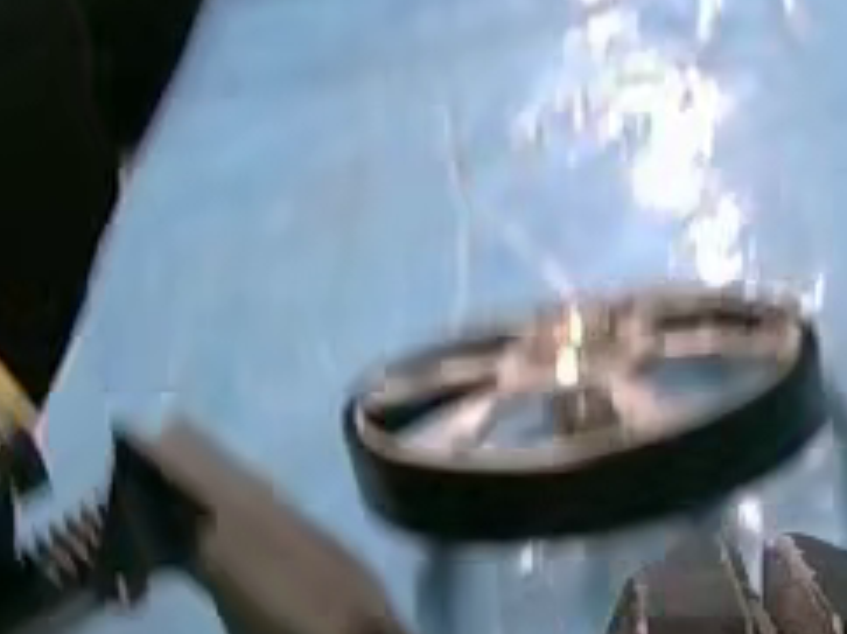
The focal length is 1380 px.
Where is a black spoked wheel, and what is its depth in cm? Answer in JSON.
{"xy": [621, 411], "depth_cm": 23.4}
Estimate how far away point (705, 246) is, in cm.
32.1
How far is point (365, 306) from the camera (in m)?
0.362
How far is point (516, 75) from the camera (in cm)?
44.9
